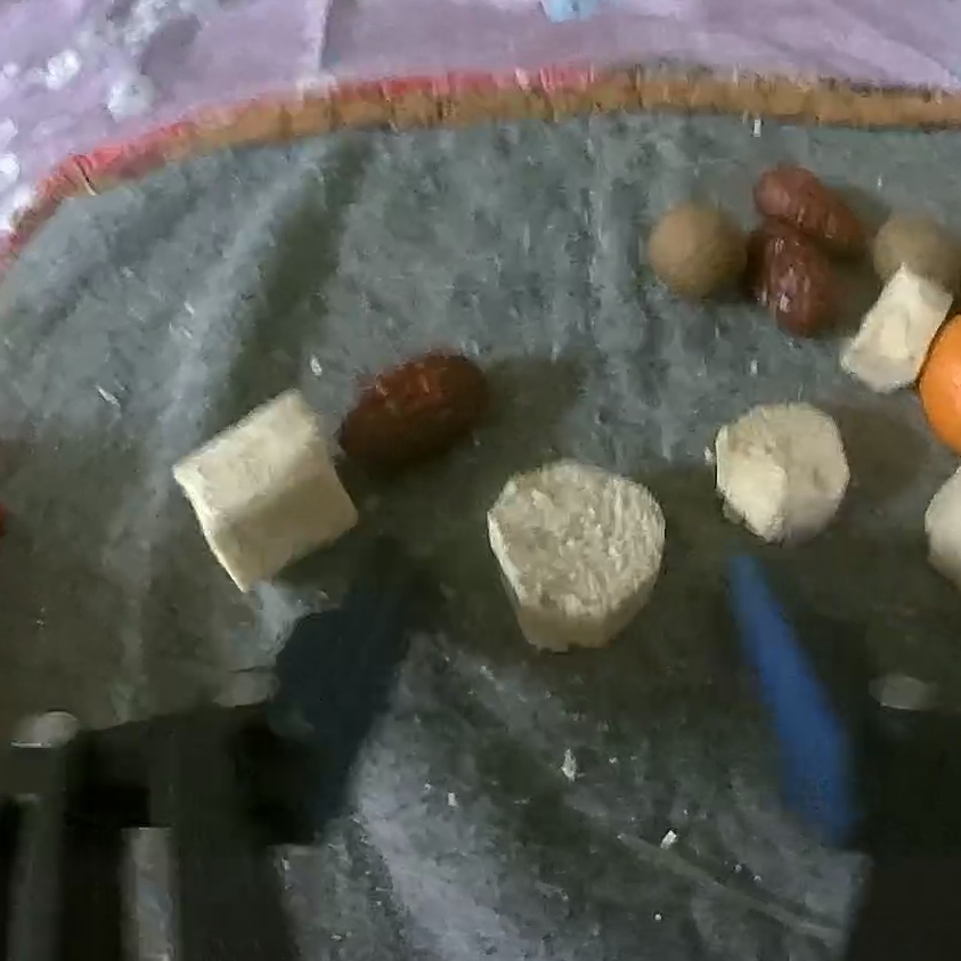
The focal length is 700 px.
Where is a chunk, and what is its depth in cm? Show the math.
Position in the image: (575, 554)
Edges: (504, 581), (665, 521)
Size in pixels = √((665 - 504)² + (581 - 521)²) = 172 px
Real size ≈ 2.9 cm
Depth = focal length × real size / size in pixels = 700 × 2.9 / 172 = 11.8 cm
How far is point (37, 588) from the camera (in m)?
0.113
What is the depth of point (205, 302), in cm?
15.0
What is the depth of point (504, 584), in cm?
12.2
